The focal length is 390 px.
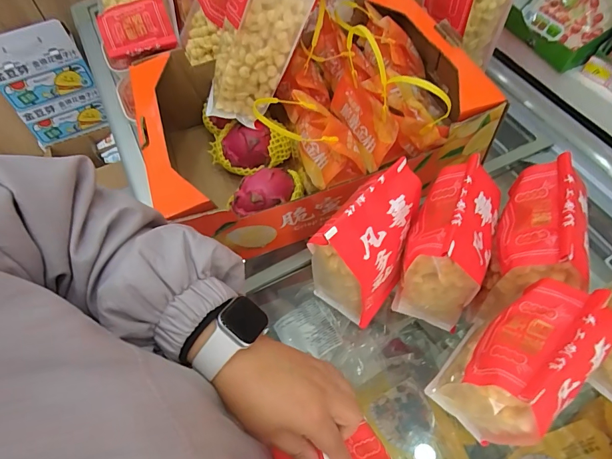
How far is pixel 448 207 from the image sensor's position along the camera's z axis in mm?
464

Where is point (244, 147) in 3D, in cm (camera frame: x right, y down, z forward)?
(-10.9, -14.5, 68.4)

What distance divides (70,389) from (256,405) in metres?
0.137

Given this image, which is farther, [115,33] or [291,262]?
[115,33]

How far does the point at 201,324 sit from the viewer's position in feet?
0.958

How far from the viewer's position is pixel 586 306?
1.217 ft

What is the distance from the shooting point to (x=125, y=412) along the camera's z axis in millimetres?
198

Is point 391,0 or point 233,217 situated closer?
point 233,217

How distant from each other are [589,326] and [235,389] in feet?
1.040

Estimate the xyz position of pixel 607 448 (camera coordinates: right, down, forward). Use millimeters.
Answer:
(455, 330, 585)

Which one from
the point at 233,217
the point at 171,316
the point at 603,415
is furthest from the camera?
the point at 603,415

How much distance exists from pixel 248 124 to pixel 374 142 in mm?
229

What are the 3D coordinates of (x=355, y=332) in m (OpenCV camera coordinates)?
(0.090, 0.188, 0.702)

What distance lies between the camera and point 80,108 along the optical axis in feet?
4.776

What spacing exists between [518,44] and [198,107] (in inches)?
25.64

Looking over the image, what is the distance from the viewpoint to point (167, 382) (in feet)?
0.784

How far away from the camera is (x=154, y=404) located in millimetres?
215

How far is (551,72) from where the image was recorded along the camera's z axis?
0.750m

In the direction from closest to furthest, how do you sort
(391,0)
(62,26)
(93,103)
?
1. (391,0)
2. (62,26)
3. (93,103)

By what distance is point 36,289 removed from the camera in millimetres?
219

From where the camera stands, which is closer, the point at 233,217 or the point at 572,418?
the point at 233,217

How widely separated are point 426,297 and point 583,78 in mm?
558

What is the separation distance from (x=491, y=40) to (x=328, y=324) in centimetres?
61.3
